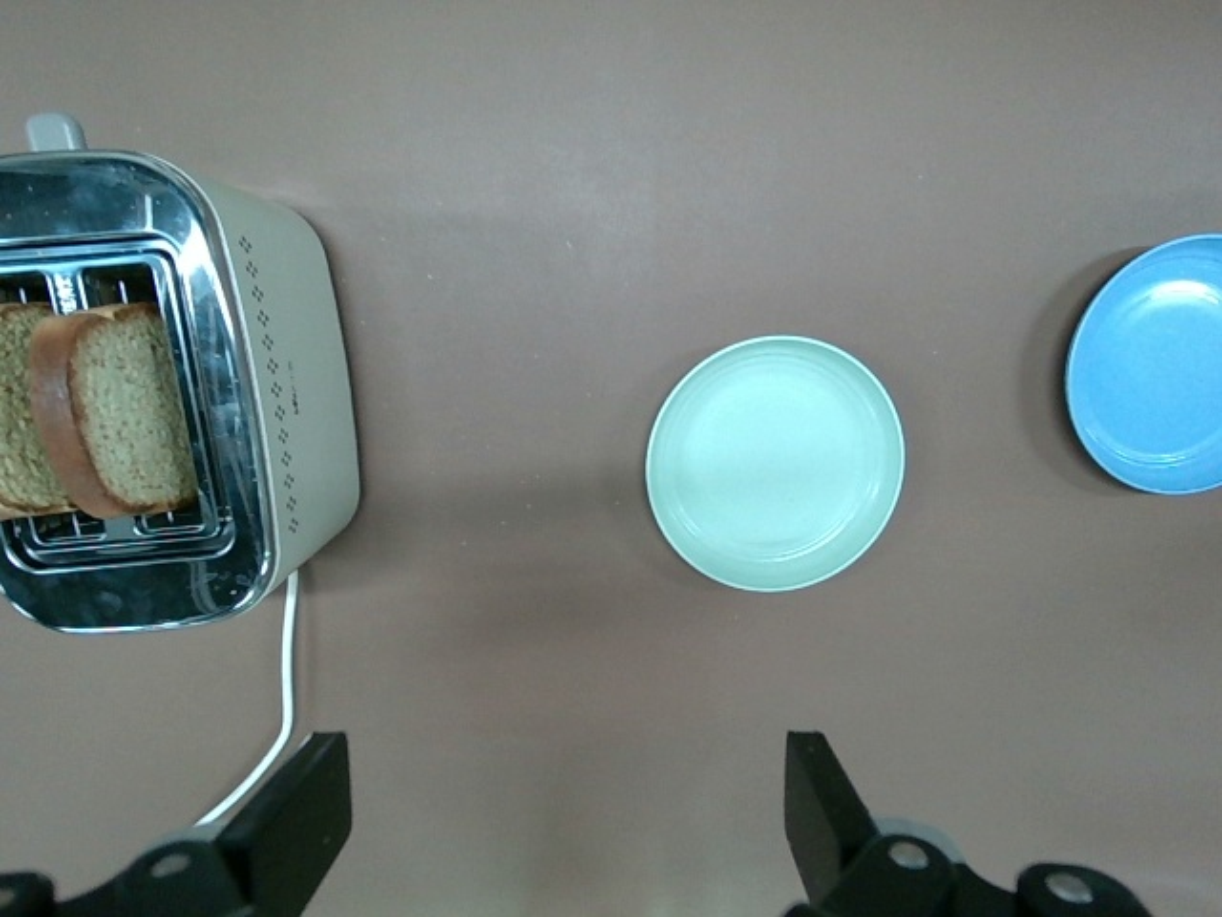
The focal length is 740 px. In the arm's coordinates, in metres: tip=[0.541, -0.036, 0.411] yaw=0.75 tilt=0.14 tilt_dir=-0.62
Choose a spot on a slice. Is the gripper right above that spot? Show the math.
Slice: at (104, 386)
Where the gripper would land: (588, 428)
Gap right in the image ~ -0.229 m
Gap up in the image ~ 0.063 m
Image right, in the arm's axes = (cos(yaw), sin(yaw)) = (cos(0.75), sin(0.75)) = (0.732, 0.682)
Image up, in the arm's axes = (-sin(yaw), cos(yaw)) = (-0.682, 0.732)
Move = gap right * image right + gap up * image up = -0.229 * (0.732, 0.682) + 0.063 * (-0.682, 0.732) = (-0.211, -0.110) m
Goal = tip + move = (0.541, -0.036) + (-0.211, -0.110) = (0.330, -0.146) m
Length of the move = sqrt((-0.211)**2 + (-0.110)**2) = 0.238 m
Lined up (within 0.02 m)? 0.238 >= 0.02, so no
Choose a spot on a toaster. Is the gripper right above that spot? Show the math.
Toaster: at (104, 228)
Where the gripper would land: (588, 428)
Gap right in the image ~ -0.233 m
Gap up in the image ~ 0.138 m
Image right, in the arm's axes = (cos(yaw), sin(yaw)) = (cos(0.75), sin(0.75)) = (0.732, 0.682)
Image up, in the arm's axes = (-sin(yaw), cos(yaw)) = (-0.682, 0.732)
Move = gap right * image right + gap up * image up = -0.233 * (0.732, 0.682) + 0.138 * (-0.682, 0.732) = (-0.265, -0.058) m
Goal = tip + move = (0.541, -0.036) + (-0.265, -0.058) = (0.276, -0.094) m
Length of the move = sqrt((-0.265)**2 + (-0.058)**2) = 0.271 m
Lined up (within 0.02 m)? 0.271 >= 0.02, so no
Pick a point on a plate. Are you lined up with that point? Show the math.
Plate: at (774, 463)
Where the gripper would land: (588, 428)
Gap right in the image ~ 0.144 m
Gap up in the image ~ -0.030 m
Image right, in the arm's axes = (cos(yaw), sin(yaw)) = (cos(0.75), sin(0.75)) = (0.732, 0.682)
Image up, in the arm's axes = (-sin(yaw), cos(yaw)) = (-0.682, 0.732)
Move = gap right * image right + gap up * image up = 0.144 * (0.732, 0.682) + (-0.030) * (-0.682, 0.732) = (0.126, 0.076) m
Goal = tip + move = (0.541, -0.036) + (0.126, 0.076) = (0.667, 0.040) m
Length of the move = sqrt(0.126**2 + 0.076**2) = 0.147 m
Lined up (within 0.02 m)? 0.147 >= 0.02, so no
